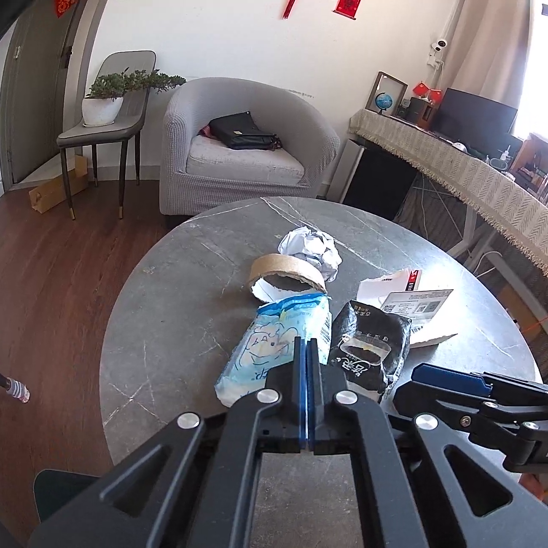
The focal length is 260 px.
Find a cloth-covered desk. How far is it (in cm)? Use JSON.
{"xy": [476, 181], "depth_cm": 76.4}
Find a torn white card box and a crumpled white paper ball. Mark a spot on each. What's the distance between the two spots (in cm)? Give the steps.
Torn white card box: at (409, 304), depth ≈ 20.3 cm
Crumpled white paper ball: at (312, 249), depth ≈ 21.1 cm
Gap in the image plane ≈ 9.2 cm
Depth gap = 21.1 − 20.3 = 0.8 cm
Total distance = √(gap in the image plane² + depth gap²) = √(9.2² + 0.8²) = 9.2 cm
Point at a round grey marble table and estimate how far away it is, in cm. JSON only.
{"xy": [160, 316], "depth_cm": 15.8}
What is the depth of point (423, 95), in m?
1.31
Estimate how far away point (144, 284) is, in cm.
17.2
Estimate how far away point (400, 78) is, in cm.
126.2
